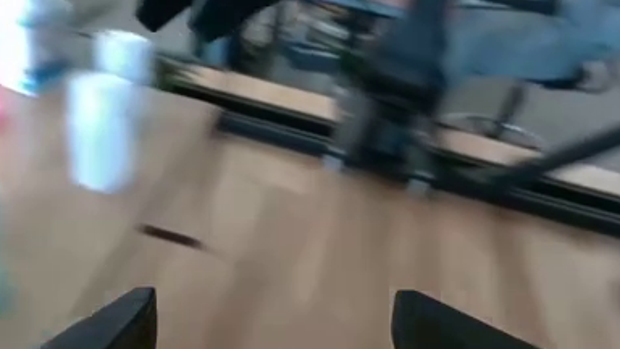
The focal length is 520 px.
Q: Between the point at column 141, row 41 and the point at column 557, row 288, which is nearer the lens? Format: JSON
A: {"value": "point at column 141, row 41"}
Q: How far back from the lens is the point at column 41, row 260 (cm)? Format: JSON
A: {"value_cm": 24.0}
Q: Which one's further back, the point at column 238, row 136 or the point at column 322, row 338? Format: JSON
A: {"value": "point at column 238, row 136"}
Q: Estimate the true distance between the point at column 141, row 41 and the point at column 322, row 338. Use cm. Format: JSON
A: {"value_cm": 27.2}
